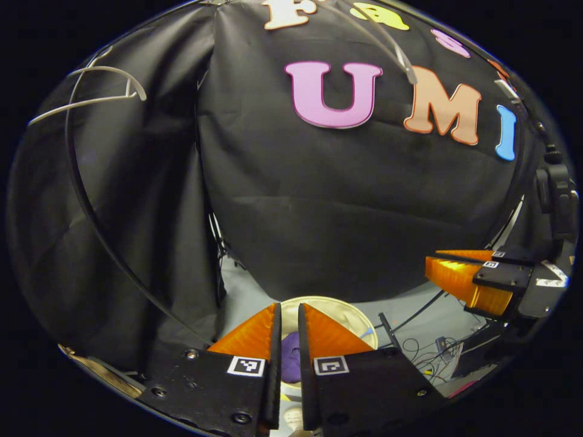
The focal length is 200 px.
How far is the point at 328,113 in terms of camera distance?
0.448m

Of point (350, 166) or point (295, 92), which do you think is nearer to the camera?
point (295, 92)

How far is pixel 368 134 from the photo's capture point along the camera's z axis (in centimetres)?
48.9

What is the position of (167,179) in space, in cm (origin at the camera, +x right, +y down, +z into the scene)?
(-40.0, -14.5, 52.3)

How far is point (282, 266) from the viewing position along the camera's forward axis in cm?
76.1

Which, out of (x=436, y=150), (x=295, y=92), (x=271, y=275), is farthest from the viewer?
(x=271, y=275)

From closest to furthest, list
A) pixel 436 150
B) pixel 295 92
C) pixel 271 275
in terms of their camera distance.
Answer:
pixel 295 92 < pixel 436 150 < pixel 271 275

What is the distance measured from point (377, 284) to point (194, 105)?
3.772 feet

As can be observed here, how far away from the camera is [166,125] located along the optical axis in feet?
1.452

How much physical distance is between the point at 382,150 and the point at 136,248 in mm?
821

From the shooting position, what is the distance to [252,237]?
0.716 m

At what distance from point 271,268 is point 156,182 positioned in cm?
57.1

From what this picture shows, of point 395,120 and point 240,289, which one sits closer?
point 395,120

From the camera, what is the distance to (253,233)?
2.313 feet

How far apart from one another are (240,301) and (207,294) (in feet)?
0.708

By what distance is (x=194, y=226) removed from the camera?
0.647 metres

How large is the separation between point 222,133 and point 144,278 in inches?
23.77

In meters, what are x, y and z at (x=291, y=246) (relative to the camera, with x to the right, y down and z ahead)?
(-0.001, 0.117, 0.700)

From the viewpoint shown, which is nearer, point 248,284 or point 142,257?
point 142,257

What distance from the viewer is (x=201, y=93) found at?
0.482 m

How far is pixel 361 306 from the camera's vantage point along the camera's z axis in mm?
840

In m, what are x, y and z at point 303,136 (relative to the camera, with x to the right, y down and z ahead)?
(0.034, -0.267, 0.508)

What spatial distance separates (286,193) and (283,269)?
363 millimetres
